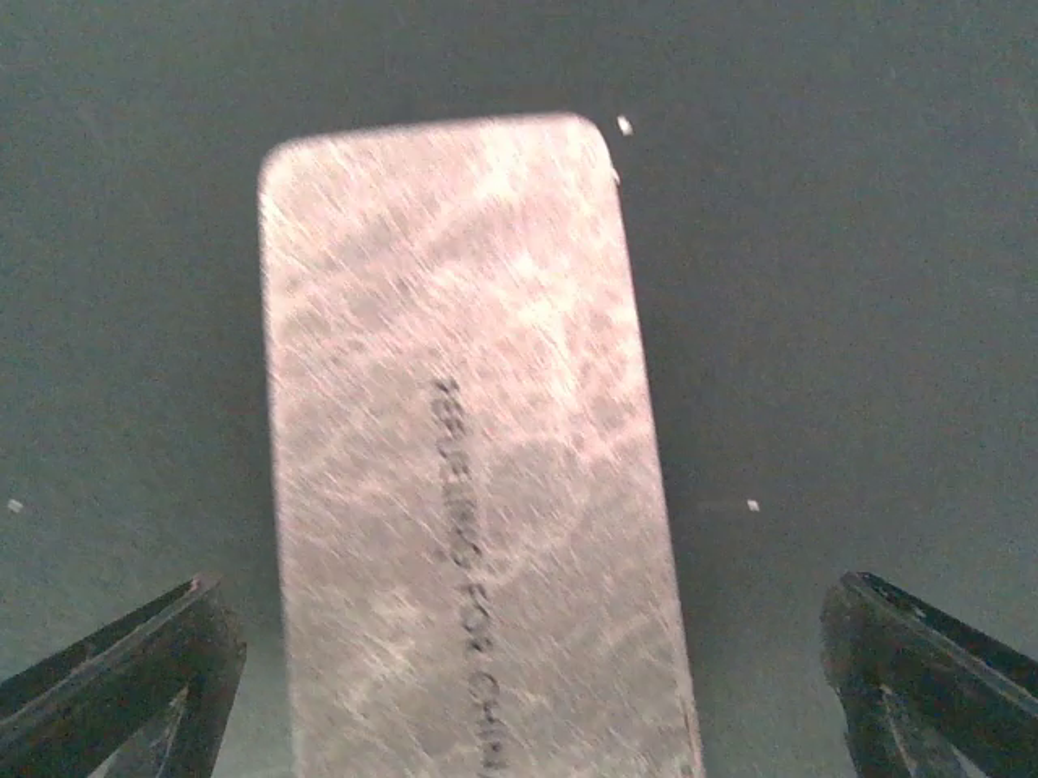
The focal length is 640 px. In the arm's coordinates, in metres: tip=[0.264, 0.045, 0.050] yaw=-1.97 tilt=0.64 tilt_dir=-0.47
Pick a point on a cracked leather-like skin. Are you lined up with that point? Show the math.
Cracked leather-like skin: at (484, 615)
Spot straight below the gripper: (529, 607)
Offset right in the image: about -0.007 m
Offset up in the image: about -0.001 m
Image right, in the arm's axes = (cos(yaw), sin(yaw)) = (cos(-1.97), sin(-1.97)) = (-0.389, -0.921)
Image up, in the arm's axes = (-sin(yaw), cos(yaw)) = (0.921, -0.389)
Move = offset right * image right + offset up * image up = -0.007 * (-0.389, -0.921) + (-0.001) * (0.921, -0.389) = (0.002, 0.007) m
Target = tip + move = (0.264, 0.045) + (0.002, 0.007) = (0.266, 0.052) m
Length of the move = sqrt(0.002^2 + 0.007^2) = 0.007 m
Lined up (within 0.02 m)? 0.007 < 0.02, so yes
